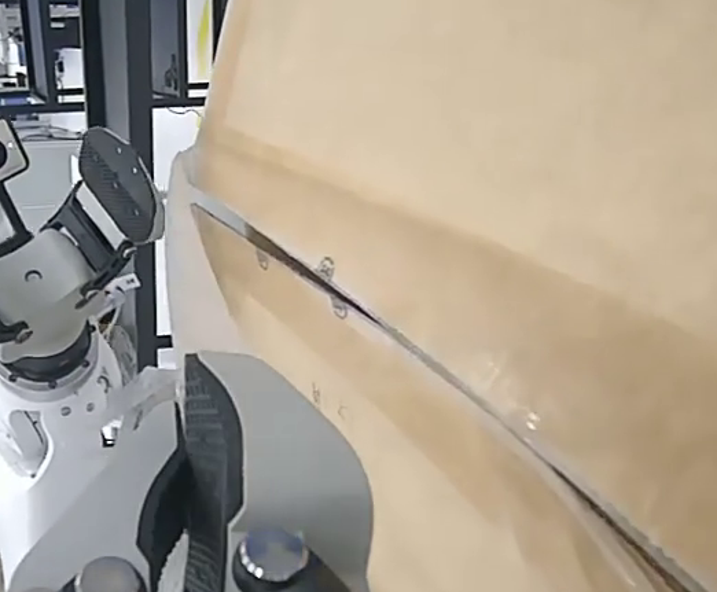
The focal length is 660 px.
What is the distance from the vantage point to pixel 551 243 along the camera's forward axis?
14.7 centimetres

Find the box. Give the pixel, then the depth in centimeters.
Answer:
[657,125], 12.9 centimeters

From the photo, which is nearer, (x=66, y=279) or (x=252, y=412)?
(x=252, y=412)

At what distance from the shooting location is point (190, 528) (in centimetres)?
10.8

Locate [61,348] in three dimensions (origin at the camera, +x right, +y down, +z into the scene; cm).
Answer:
(-17.4, 3.2, 36.7)

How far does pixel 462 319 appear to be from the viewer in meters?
0.166

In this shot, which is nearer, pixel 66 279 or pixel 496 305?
pixel 496 305

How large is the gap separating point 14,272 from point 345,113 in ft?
0.695

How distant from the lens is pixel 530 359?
0.486 feet

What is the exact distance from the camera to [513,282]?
0.506ft

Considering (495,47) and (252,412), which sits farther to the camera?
(495,47)

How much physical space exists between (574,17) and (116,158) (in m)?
0.229

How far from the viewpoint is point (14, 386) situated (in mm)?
400

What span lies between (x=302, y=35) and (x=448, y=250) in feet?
0.389

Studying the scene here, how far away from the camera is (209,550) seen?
102 mm

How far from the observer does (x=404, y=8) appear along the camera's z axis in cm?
19.4

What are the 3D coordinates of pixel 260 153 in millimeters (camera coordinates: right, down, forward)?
(-39, -55, 269)

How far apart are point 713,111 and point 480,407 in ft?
0.245
